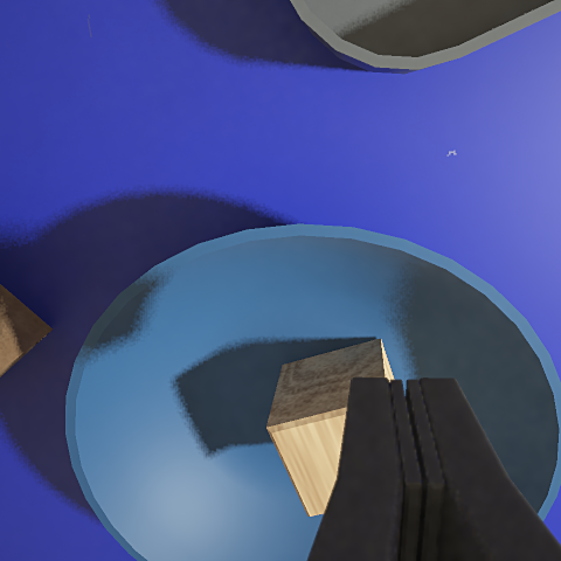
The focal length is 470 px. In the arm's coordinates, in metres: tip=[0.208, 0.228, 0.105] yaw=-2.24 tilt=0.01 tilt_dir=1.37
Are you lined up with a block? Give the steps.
Block: at (318, 416)
Spot straight below the gripper: (379, 283)
Offset right in the image ≈ -0.018 m
Offset up in the image ≈ -0.031 m
Image right, in the arm's axes = (cos(yaw), sin(yaw)) = (cos(-2.24), sin(-2.24)) = (-0.620, -0.784)
Image up, in the arm's axes = (-sin(yaw), cos(yaw)) = (0.784, -0.620)
Move = offset right × image right + offset up × image up = -0.018 × (-0.620, -0.784) + (-0.031) × (0.784, -0.620) = (-0.013, 0.033) m
Target = tip + move = (0.208, 0.228) + (-0.013, 0.033) = (0.195, 0.261) m
Distance to move = √((-0.013)² + 0.033²) = 0.035 m
Lined up (within 0.02 m)? 0.035 ≥ 0.02, so no
